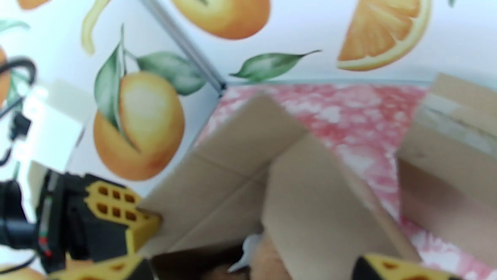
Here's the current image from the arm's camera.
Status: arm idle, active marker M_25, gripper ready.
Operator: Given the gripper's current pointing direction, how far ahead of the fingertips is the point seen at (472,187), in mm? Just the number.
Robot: 86
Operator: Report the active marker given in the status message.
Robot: The active marker is M_25.
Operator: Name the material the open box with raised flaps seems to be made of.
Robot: Brown cardboard
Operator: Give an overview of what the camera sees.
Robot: An open cardboard box with raised flaps sits in the foreground, with another brown box to the right on a red and white patterned surface. Behind them are white panels printed with oranges and green leaves. Black and yellow gripper parts show at the left and along the bottom edge.
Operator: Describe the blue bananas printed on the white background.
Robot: The large fruits printed there are orange, round citrus-like fruits with green leaves, not blue bananas.
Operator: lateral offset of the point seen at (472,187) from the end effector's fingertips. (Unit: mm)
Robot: right: 192
